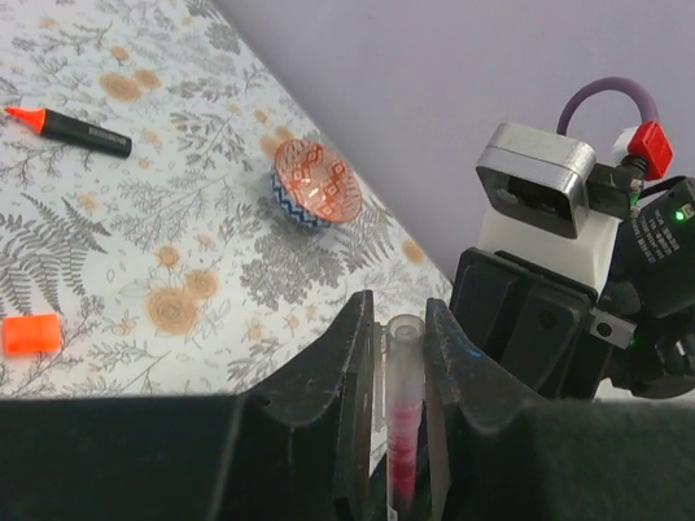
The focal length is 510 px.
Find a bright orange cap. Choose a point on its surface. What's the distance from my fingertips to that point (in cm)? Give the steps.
Where the fingertips would meet: at (400, 308), depth ≈ 14.9 cm
Bright orange cap: at (27, 333), depth ≈ 34.4 cm
Forward = object depth - fingertip depth = 34.4 - 14.9 = 19.5 cm
Right of the fingertips ≈ -25.7 cm
Down from the fingertips ≈ 4.1 cm
Total distance = √(forward² + right² + down²) = √(19.5² + (-25.7)² + 4.1²) = 32.5 cm
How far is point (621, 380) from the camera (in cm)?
31.7
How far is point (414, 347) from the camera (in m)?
0.139
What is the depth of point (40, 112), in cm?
44.0
